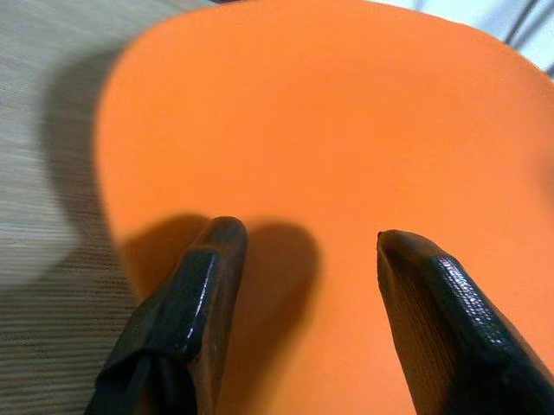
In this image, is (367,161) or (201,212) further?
(367,161)

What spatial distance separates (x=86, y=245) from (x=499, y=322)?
0.324 feet

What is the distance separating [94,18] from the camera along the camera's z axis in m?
0.170

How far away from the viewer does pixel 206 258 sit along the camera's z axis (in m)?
0.071

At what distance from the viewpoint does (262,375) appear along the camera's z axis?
89 mm

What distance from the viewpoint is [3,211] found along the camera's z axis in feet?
0.311

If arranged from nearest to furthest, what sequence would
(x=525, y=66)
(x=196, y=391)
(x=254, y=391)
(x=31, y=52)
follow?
1. (x=196, y=391)
2. (x=254, y=391)
3. (x=31, y=52)
4. (x=525, y=66)

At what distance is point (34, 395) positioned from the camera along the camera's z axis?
78mm

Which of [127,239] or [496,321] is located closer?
[496,321]

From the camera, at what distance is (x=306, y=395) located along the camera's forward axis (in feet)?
0.297

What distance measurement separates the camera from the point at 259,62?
0.459 ft

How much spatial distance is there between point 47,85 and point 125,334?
0.110 metres

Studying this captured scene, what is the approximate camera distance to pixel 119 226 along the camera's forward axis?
0.098 meters

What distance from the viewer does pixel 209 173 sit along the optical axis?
11.2 cm

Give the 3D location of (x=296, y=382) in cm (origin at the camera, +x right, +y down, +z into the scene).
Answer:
(0.4, 4.5, 9.1)

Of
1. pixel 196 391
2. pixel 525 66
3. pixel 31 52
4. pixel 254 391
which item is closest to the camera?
pixel 196 391

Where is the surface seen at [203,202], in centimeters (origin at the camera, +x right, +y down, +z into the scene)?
(-2.3, -0.2, 10.7)

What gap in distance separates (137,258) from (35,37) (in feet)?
0.383

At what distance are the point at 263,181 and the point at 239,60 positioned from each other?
5.4 centimetres

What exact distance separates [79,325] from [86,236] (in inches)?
0.93

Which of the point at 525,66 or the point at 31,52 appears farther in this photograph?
the point at 525,66

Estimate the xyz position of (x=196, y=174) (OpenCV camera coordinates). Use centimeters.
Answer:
(-2.6, -1.1, 11.0)

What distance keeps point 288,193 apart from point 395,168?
5.1cm
